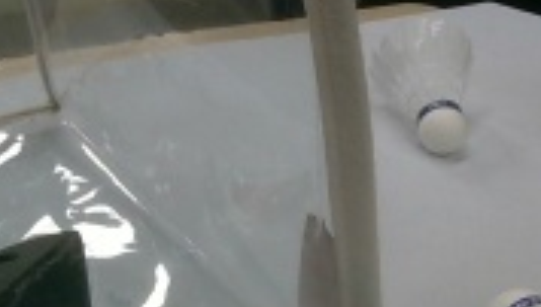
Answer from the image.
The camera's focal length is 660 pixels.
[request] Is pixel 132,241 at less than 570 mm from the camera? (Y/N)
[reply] Y
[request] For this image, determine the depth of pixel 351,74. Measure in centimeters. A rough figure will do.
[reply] 14 cm
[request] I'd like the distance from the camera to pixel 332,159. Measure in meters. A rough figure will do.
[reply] 0.15 m
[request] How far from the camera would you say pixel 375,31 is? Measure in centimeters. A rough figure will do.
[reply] 57 cm
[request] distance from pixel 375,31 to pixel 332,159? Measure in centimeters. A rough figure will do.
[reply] 44 cm
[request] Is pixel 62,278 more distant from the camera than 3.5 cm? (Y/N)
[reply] Y
